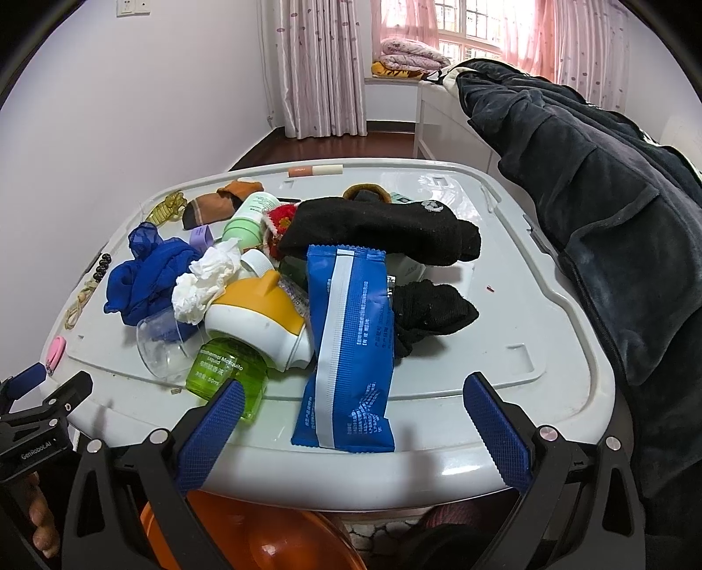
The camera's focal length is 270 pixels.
Query: Which has the larger distance to the camera, the crumpled white tissue at (204,281) or the grey tabletop at (571,333)?
Result: the grey tabletop
Query: In the actual world, the blue wrapper at (347,347) is how far from the grey tabletop at (571,333)?
Result: 20.5 cm
Query: How far does the blue wrapper at (347,347) lie from the point of view of this shot?
Result: 12.9 cm
Query: Tell me the distance from the viewpoint to the spot at (392,350).
Result: 13.8 cm
